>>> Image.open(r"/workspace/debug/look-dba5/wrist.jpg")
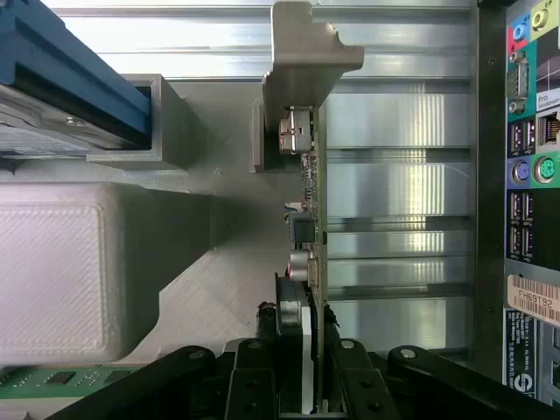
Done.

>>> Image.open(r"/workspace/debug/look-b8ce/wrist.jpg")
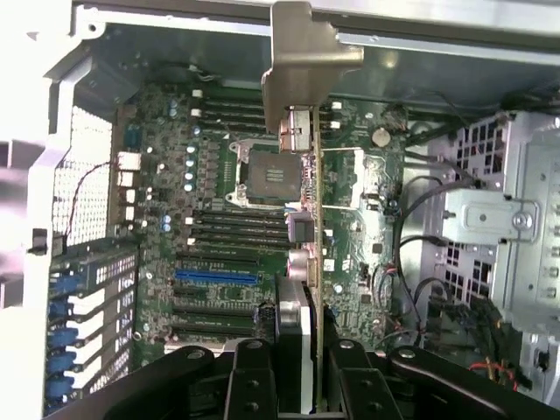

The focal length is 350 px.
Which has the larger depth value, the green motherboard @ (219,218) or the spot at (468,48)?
The green motherboard @ (219,218).
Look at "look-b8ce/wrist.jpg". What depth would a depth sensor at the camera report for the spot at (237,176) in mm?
374 mm.
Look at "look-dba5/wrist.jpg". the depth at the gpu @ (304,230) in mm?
129 mm.
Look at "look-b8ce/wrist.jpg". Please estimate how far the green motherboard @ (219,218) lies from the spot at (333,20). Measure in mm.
225 mm.
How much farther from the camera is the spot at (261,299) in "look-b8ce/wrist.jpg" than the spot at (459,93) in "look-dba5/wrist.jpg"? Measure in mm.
188 mm.
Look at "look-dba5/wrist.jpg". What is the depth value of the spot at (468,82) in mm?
196 mm.
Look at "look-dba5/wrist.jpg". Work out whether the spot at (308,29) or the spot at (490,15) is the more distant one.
The spot at (490,15).
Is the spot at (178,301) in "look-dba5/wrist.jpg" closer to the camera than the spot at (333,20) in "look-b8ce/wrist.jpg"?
Yep.
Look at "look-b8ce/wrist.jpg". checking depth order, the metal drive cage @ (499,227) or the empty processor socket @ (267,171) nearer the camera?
The metal drive cage.
